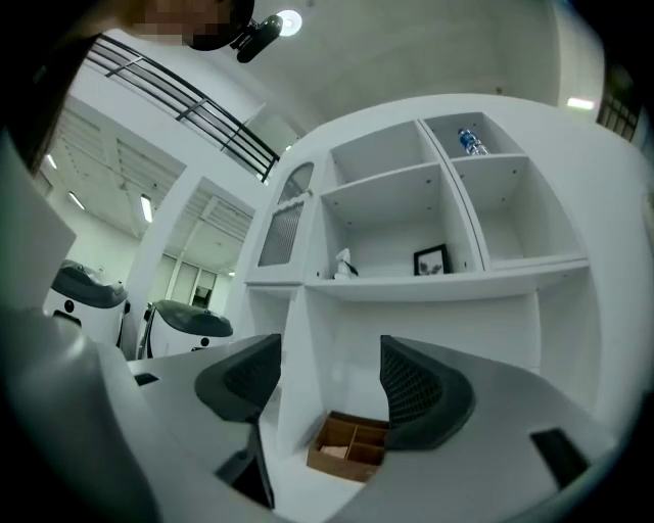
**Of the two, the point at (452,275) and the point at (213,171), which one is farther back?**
I'd go with the point at (213,171).

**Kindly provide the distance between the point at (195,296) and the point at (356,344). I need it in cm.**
Somewhere around 712.4 centimeters.

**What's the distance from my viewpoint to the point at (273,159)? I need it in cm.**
Depth: 227.2 centimeters.

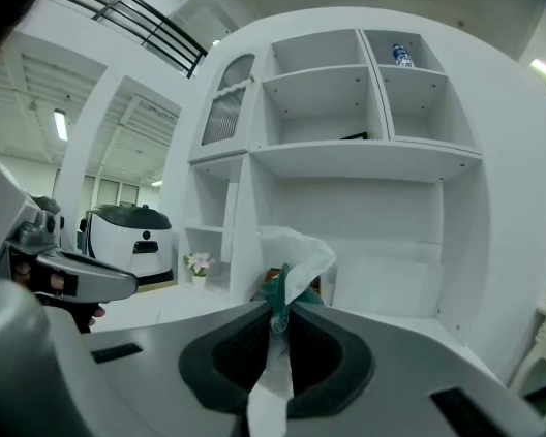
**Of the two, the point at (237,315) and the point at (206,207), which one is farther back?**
I'd go with the point at (206,207).

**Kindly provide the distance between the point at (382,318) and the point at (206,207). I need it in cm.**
Somewhere around 80.9 centimeters.

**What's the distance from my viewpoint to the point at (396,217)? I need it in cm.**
Depth: 49.5 centimeters.

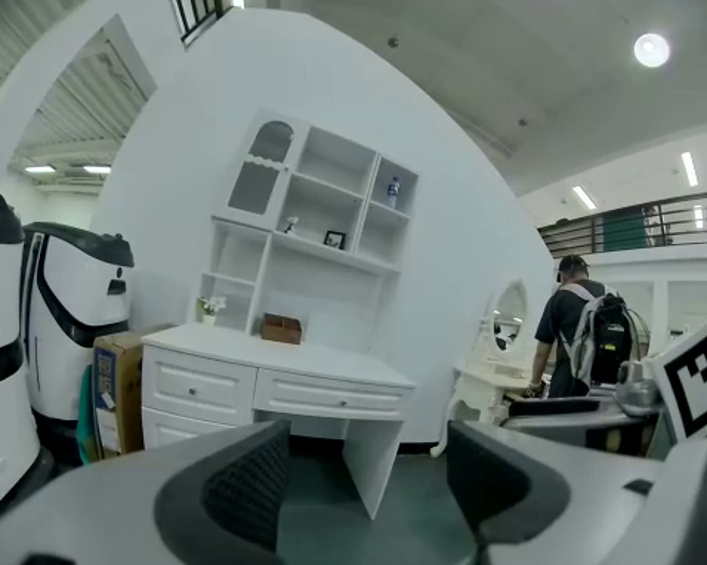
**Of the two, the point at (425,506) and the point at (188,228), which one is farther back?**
I'd go with the point at (188,228).

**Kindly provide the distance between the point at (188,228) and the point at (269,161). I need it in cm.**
Somewhere around 63.8 centimeters.

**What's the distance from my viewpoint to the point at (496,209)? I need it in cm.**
Depth: 174.5 centimeters.

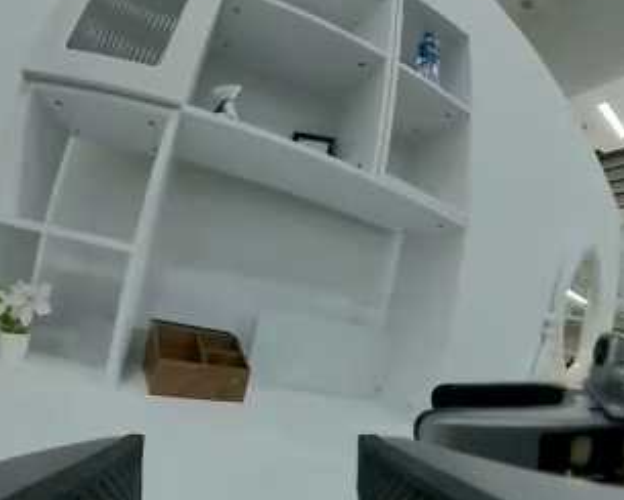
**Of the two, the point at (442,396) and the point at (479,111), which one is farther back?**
I'd go with the point at (479,111).

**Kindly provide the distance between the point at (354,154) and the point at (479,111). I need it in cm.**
Somewhere around 41.3 centimeters.

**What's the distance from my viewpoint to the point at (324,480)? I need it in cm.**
Depth: 35.1 centimeters.

